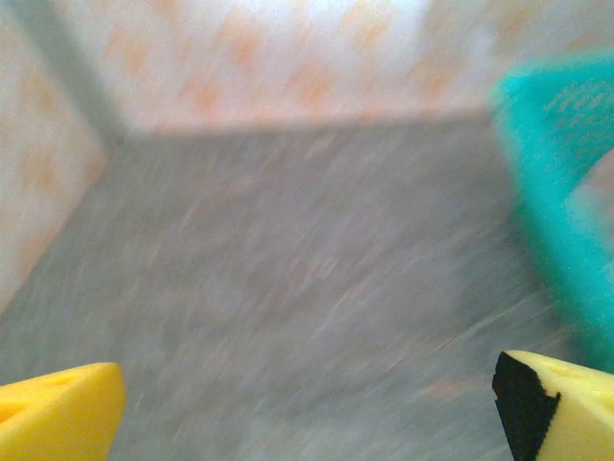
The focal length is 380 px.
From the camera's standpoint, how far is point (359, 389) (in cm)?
24.8

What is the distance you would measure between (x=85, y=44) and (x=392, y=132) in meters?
0.381

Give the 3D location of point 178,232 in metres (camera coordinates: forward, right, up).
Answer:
(0.373, -0.122, -0.001)

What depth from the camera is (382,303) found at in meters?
0.286

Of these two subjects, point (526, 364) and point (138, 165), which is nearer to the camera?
point (526, 364)

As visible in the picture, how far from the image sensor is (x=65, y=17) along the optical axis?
42.7 cm

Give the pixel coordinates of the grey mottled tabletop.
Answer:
(288,269)

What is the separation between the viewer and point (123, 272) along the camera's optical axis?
1.152 ft

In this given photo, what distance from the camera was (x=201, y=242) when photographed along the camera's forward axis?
36.0 centimetres

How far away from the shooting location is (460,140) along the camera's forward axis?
396 millimetres

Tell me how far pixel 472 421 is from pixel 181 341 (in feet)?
0.688

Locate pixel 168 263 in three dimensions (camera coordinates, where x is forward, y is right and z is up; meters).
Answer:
(0.349, -0.124, -0.030)

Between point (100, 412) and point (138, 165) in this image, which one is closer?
point (100, 412)

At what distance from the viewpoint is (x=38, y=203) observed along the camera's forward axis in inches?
16.49

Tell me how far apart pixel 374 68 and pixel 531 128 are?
23.7cm

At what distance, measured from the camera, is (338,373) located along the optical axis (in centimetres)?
25.7

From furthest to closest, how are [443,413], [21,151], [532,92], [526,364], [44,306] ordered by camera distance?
[21,151] → [44,306] → [532,92] → [443,413] → [526,364]

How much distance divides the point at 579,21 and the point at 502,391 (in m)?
0.427
